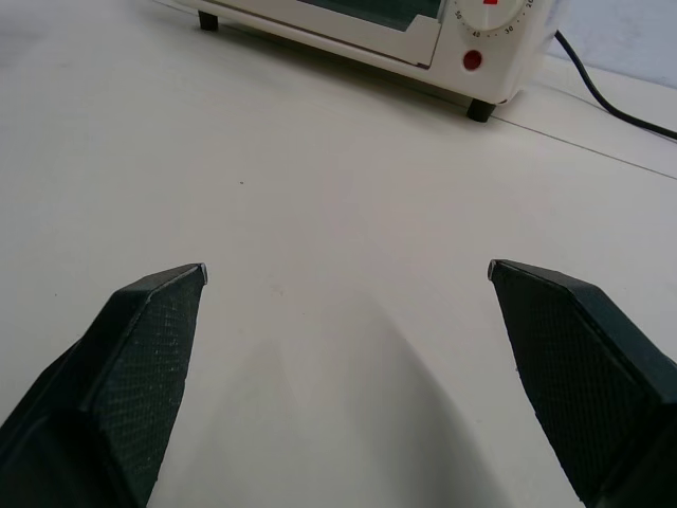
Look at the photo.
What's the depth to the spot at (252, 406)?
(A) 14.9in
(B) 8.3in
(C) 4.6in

(C)

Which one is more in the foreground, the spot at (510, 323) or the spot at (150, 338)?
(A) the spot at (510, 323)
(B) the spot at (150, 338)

(B)

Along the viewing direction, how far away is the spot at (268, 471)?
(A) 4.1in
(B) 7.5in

(A)

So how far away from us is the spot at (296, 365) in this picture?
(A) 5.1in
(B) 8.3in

(A)

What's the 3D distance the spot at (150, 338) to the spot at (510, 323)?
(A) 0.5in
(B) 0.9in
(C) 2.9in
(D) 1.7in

(C)

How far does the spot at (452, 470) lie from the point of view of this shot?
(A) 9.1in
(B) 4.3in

(B)

